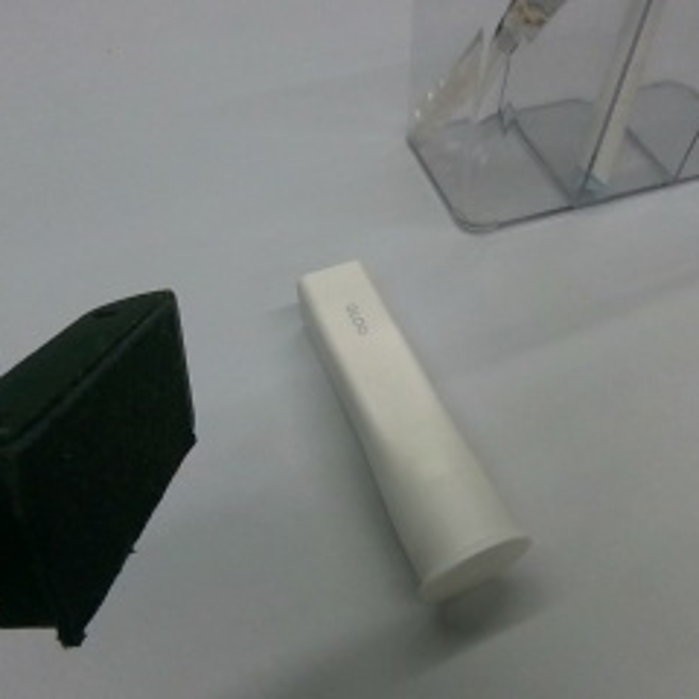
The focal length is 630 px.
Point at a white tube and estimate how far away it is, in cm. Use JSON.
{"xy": [461, 537], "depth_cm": 13.0}
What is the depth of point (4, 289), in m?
0.191
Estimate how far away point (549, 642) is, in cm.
14.2
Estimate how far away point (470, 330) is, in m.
0.191
